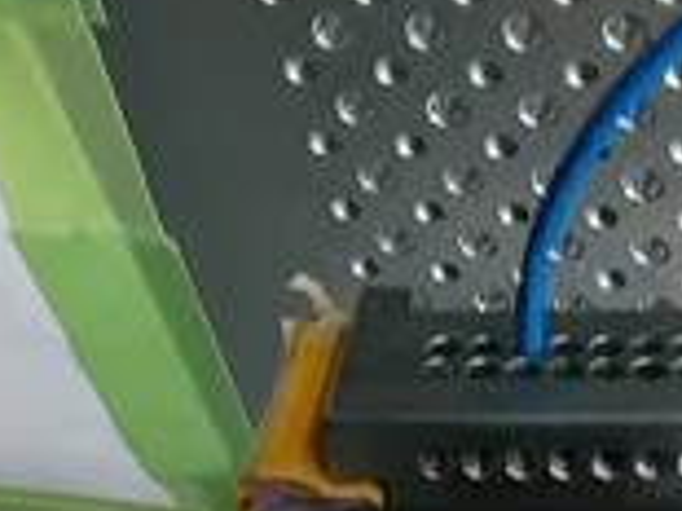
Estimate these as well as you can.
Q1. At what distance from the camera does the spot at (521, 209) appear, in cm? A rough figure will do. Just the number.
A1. 30

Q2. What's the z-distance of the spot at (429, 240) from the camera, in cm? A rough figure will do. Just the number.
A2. 31

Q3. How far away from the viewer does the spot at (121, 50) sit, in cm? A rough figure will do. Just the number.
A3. 29

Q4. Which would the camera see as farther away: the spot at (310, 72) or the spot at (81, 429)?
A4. spot at (81, 429)

